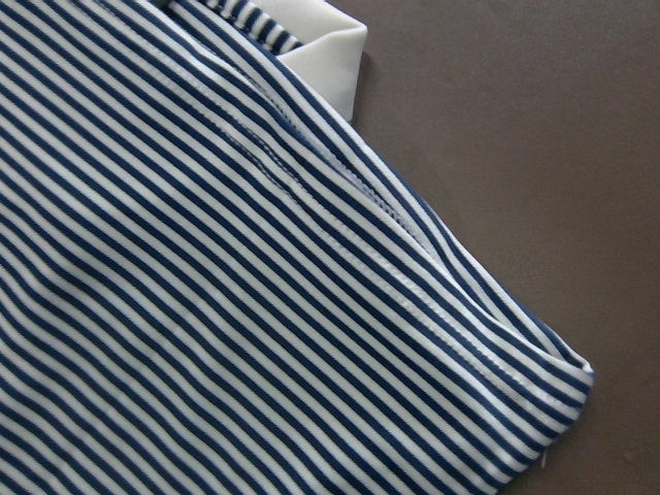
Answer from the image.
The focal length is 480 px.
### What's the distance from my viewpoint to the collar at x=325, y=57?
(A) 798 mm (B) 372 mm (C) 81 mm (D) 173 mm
(D) 173 mm

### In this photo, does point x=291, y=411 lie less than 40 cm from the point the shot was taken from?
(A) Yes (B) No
(A) Yes

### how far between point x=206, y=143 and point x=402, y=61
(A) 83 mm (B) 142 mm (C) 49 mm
(A) 83 mm

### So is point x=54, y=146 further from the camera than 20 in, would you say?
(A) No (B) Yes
(A) No

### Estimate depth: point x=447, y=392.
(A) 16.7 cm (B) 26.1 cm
(A) 16.7 cm

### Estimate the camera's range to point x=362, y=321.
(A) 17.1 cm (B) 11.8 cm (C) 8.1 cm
(A) 17.1 cm

